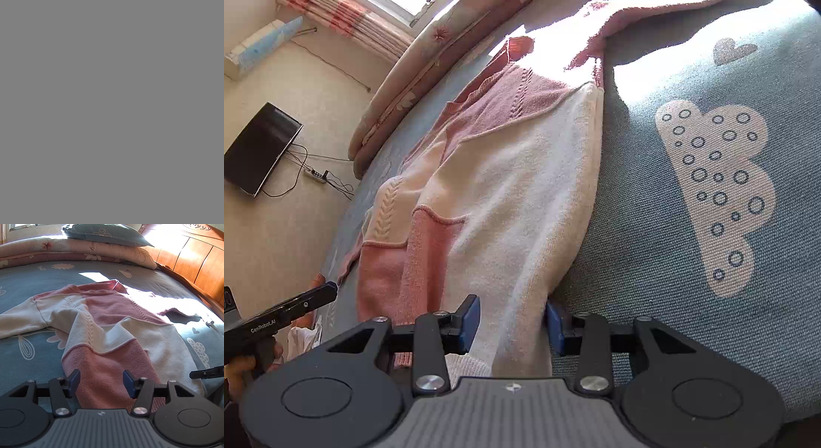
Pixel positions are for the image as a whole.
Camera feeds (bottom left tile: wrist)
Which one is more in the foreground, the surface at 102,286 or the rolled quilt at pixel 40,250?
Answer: In this photo, of the surface at 102,286 and the rolled quilt at pixel 40,250, the one closer to the camera is the surface at 102,286.
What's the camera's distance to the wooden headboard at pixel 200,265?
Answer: The depth at the wooden headboard at pixel 200,265 is 74.6 centimetres.
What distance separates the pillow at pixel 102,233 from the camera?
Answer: In camera coordinates, the pillow at pixel 102,233 has a depth of 76.2 centimetres.
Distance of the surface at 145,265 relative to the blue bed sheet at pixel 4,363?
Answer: As the crow flies, the blue bed sheet at pixel 4,363 to the surface at 145,265 is 119.0 centimetres.
